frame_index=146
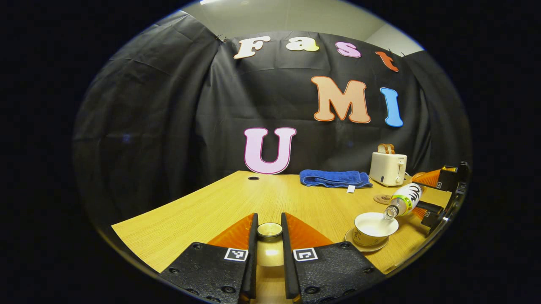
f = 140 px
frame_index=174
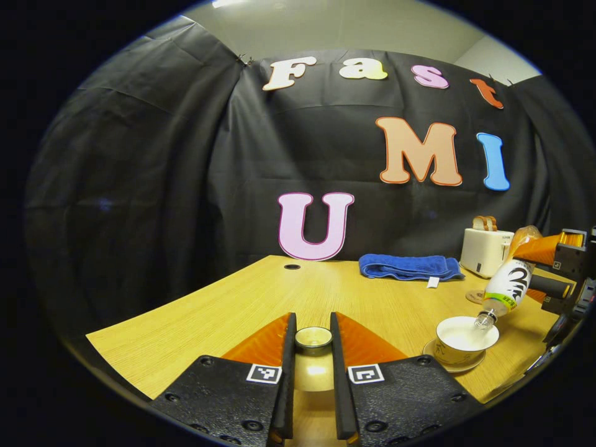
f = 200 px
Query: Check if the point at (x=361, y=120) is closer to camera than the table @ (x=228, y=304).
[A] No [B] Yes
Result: A
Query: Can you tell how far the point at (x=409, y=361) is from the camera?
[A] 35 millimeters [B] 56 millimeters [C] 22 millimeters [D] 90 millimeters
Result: B
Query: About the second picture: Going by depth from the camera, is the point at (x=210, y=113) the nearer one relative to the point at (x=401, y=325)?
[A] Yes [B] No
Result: B
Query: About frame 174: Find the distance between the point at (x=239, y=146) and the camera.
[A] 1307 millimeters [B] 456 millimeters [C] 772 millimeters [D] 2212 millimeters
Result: C
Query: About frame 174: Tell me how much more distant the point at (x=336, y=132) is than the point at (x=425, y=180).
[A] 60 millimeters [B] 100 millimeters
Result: B
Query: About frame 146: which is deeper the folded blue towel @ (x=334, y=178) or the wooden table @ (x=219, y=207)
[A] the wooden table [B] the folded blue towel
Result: B
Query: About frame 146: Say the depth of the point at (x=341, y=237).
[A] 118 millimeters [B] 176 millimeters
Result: B
